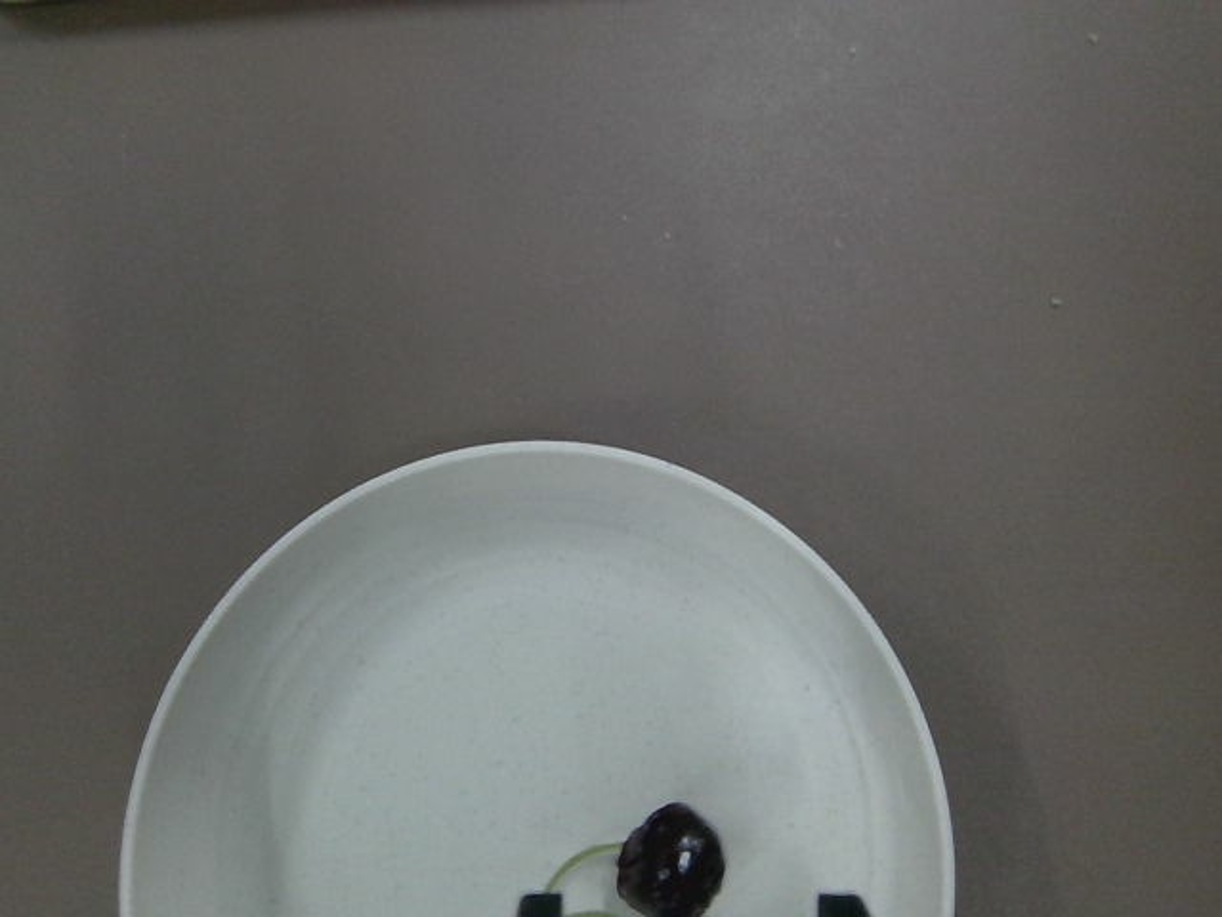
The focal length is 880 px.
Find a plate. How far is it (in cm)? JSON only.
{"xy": [516, 648], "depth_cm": 24.5}
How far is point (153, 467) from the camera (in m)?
0.264
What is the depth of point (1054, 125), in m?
0.282
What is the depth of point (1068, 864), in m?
0.235
